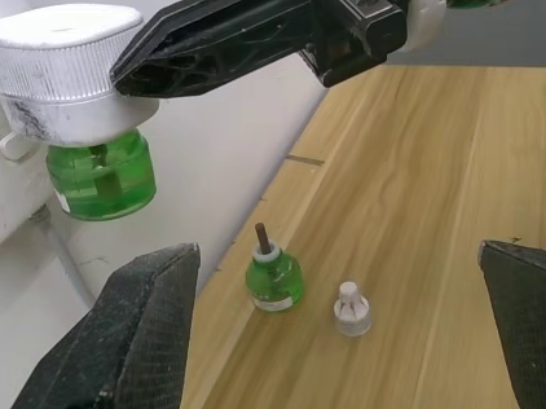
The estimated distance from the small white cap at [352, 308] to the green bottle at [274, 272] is 2.6 inches.
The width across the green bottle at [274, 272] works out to 1.5 inches.
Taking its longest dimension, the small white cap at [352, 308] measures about 1.6 inches.
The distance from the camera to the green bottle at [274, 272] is 15.3 inches.
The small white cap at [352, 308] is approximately 1.0 inches in width.
